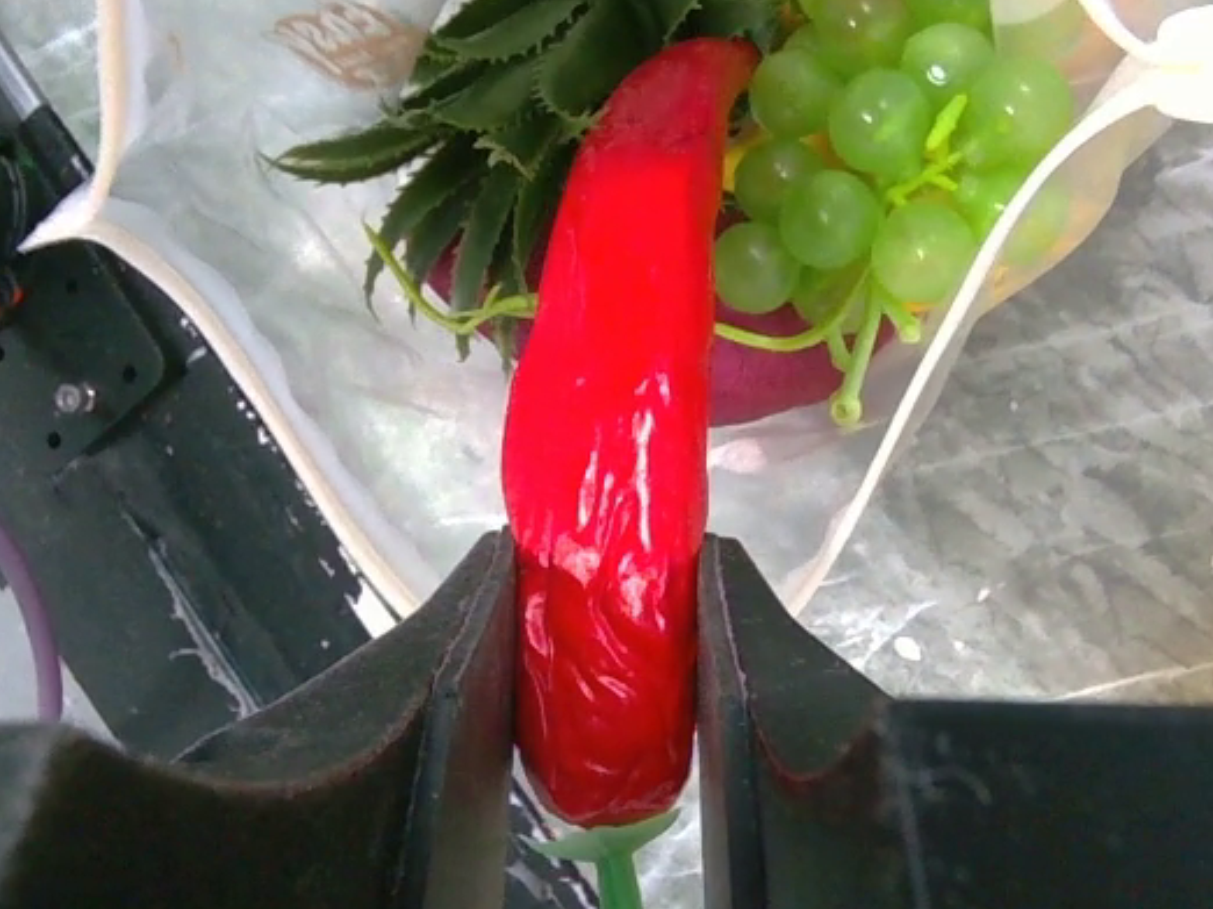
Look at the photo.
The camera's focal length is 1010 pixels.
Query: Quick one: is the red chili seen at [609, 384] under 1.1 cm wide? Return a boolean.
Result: False
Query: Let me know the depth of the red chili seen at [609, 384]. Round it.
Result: 0.13 m, roughly.
